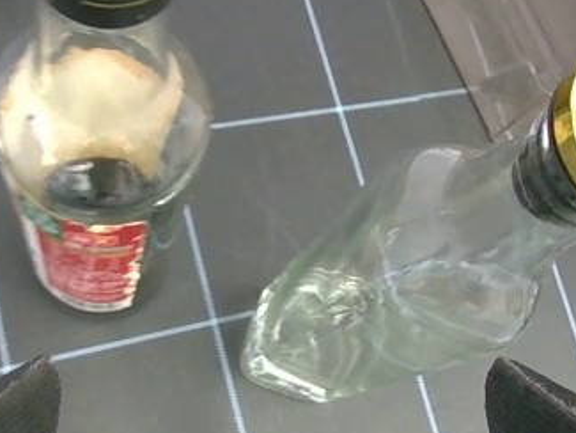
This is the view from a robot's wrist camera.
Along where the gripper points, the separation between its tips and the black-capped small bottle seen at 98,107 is 66 mm.
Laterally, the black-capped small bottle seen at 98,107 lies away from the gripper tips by 43 mm to the left.
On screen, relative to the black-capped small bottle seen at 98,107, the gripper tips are lower.
